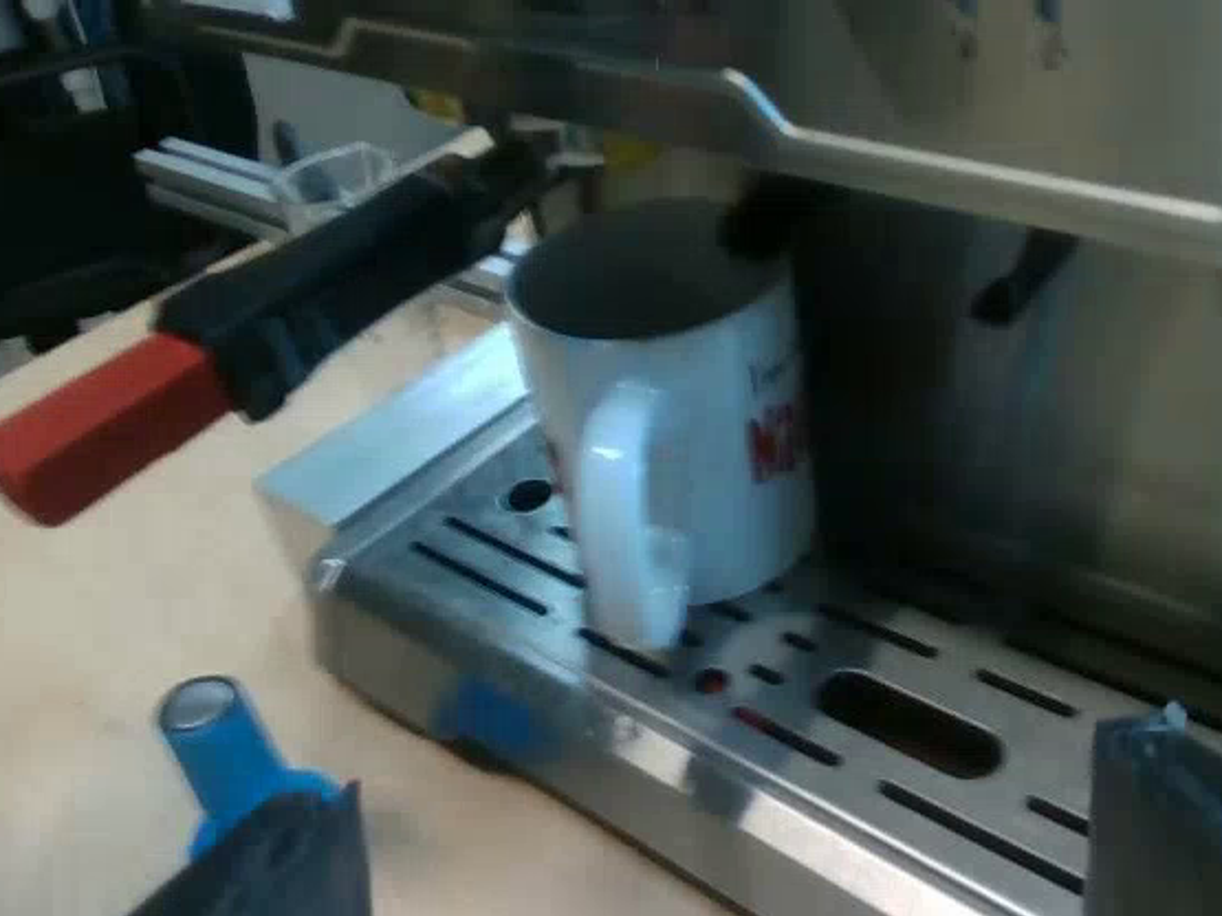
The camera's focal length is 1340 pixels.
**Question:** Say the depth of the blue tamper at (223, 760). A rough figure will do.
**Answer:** around 38cm

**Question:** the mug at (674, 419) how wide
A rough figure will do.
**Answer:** around 7cm

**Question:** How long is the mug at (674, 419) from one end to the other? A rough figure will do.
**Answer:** around 12cm

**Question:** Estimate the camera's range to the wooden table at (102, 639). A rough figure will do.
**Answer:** around 53cm

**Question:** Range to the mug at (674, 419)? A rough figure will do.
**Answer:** around 36cm

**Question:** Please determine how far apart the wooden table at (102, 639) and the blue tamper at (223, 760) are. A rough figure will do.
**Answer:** around 17cm

